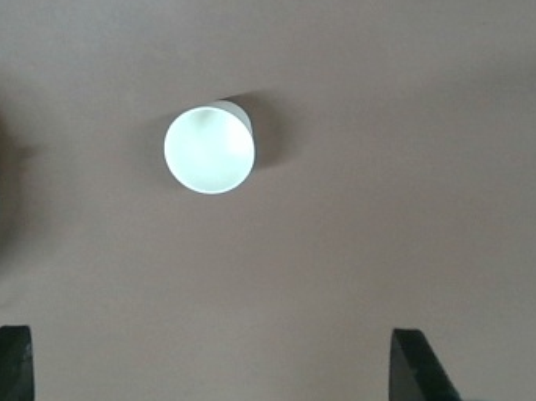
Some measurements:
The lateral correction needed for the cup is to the left.
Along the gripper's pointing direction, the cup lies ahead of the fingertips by 35 centimeters.
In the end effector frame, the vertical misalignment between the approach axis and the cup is 2 centimeters up.
